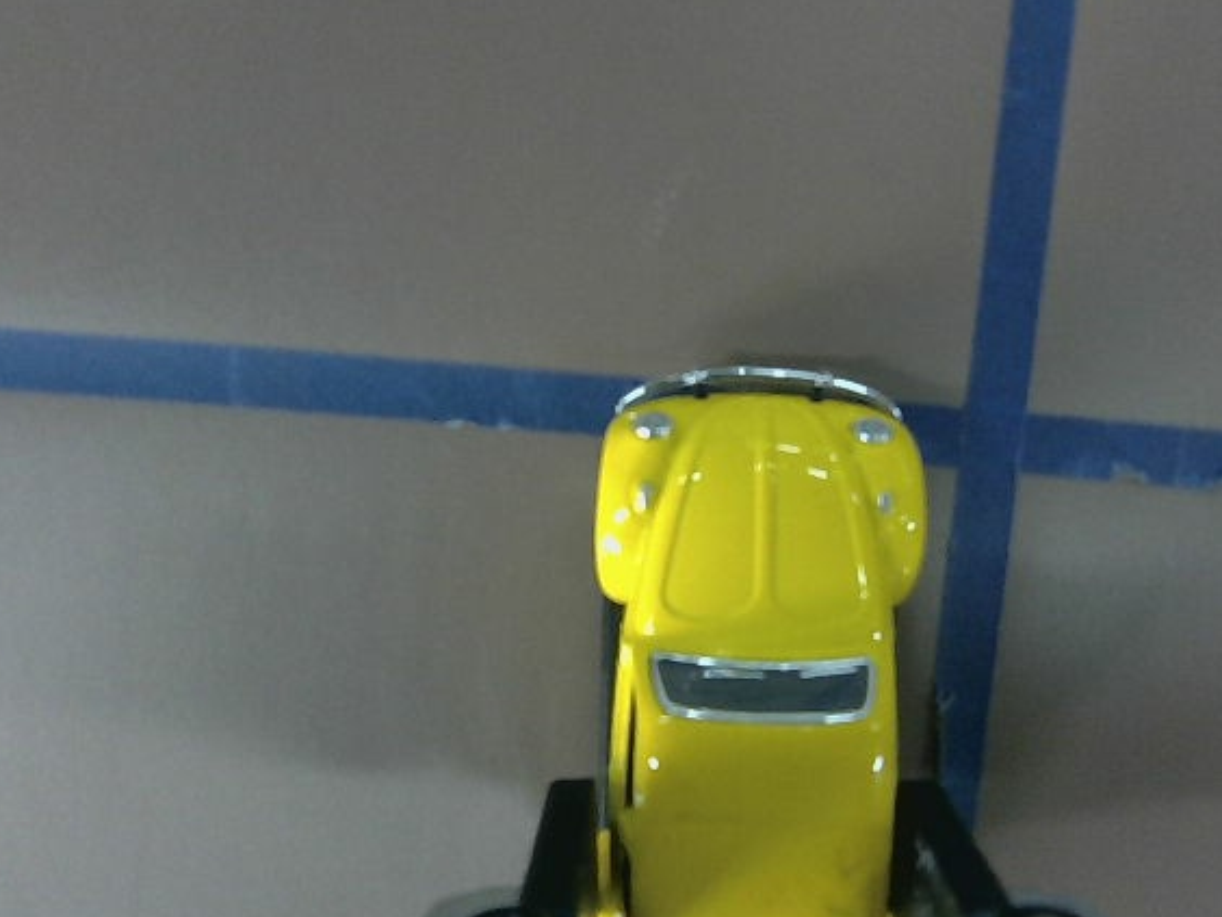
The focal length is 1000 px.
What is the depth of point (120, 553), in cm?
16.4
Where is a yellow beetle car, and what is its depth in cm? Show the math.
Position in the image: (761, 491)
Edge pixels: (612, 680), (893, 680)
Size in the image = 893 − 612 = 281 px
Physical size ≈ 3.7 cm
Distance = focal length × physical size / size in the image = 1000 × 3.7 / 281 = 13.2 cm
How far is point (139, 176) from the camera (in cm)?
15.7
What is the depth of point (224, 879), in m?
0.171
